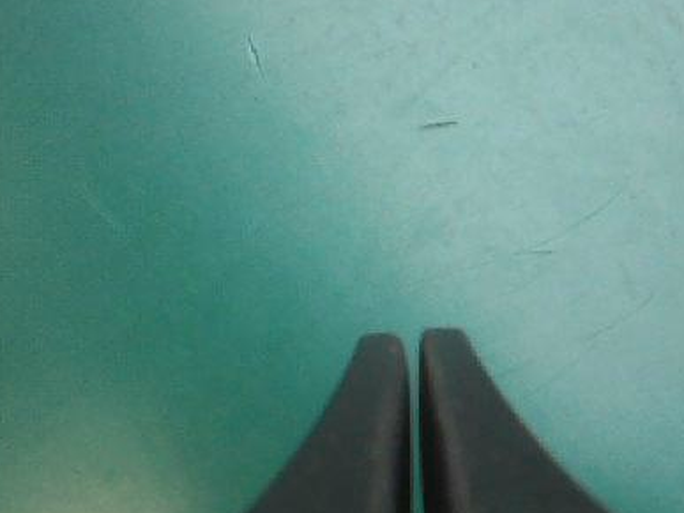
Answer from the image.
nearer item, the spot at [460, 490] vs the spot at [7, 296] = The spot at [460, 490]
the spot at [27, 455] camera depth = 8.2 in
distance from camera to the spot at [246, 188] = 8.2 in
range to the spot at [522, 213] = 7.9 in
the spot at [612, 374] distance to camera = 7.7 in
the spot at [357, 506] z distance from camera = 3.1 in
